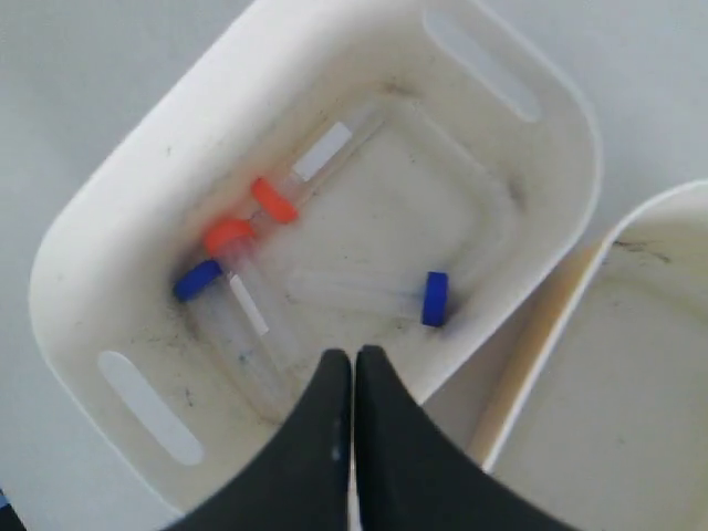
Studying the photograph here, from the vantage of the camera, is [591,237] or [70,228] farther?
[591,237]

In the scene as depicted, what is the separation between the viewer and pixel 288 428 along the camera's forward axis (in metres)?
0.08

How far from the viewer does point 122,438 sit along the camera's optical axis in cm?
26.0

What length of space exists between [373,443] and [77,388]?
0.23 metres

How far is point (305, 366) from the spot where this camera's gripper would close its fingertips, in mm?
265

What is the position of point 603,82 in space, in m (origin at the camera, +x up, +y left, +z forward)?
(0.107, -0.168, 0.369)

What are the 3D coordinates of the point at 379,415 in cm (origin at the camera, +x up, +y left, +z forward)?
(-2.8, -0.4, 8.8)

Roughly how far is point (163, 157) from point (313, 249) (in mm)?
134

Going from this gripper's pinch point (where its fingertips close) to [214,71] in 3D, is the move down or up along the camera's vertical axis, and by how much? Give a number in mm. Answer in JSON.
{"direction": "up", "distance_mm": 115}

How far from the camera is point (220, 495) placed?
0.07m

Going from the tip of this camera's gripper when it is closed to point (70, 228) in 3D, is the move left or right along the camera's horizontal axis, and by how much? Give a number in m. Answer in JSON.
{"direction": "left", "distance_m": 0.135}

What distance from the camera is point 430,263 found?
37.5cm

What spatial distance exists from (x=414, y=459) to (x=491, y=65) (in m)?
0.23

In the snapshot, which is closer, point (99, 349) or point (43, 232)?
point (99, 349)

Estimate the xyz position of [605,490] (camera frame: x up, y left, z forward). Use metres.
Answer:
(-0.155, -0.158, 0.344)

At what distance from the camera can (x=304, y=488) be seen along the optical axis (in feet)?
0.22

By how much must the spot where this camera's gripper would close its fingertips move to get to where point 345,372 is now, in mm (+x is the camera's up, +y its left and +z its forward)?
(7, 1, -16)

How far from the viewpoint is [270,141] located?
0.35 meters

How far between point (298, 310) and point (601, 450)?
215 millimetres

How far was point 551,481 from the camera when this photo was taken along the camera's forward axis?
13.72 inches

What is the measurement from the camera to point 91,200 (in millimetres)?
264

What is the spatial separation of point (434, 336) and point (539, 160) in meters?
0.14

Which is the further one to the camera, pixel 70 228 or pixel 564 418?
pixel 564 418

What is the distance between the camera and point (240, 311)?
0.38 meters

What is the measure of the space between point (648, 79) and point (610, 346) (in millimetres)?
179
